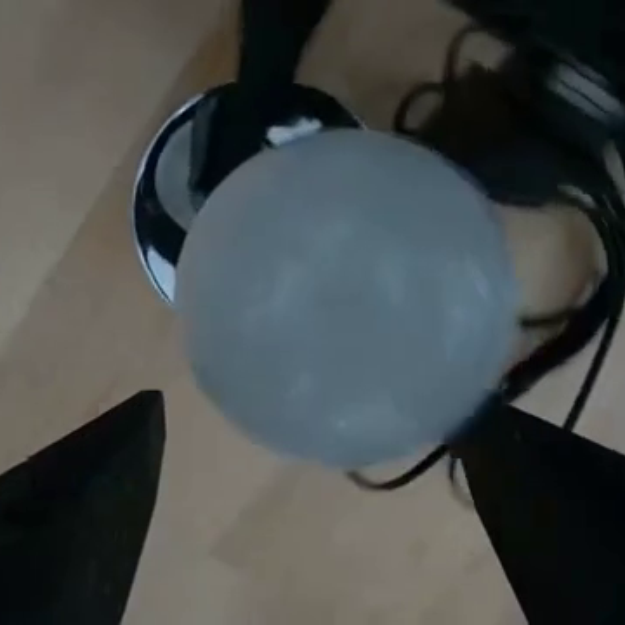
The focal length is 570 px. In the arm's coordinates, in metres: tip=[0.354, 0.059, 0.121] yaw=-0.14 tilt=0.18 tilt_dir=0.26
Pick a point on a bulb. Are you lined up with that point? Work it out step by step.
Bulb: pixel (348, 296)
Where the gripper would land: (309, 411)
Gap right in the picture ≈ 0.001 m
Gap up in the picture ≈ 0.026 m
Picture right, in the arm's axes = (cos(yaw), sin(yaw)) = (cos(-0.14), sin(-0.14)) = (0.990, -0.140)
Picture up, in the arm's axes = (-sin(yaw), cos(yaw)) = (0.140, 0.990)
Move = gap right · picture right + gap up · picture up = 0.001 · (0.990, -0.140) + 0.026 · (0.140, 0.990) = (0.005, 0.026) m
Goal = tip + move = (0.354, 0.059) + (0.005, 0.026) = (0.359, 0.085) m
Distance to move = √(0.005² + 0.026²) = 0.026 m
Lined up (within 0.02 m)? 0.026 ≥ 0.02, so no
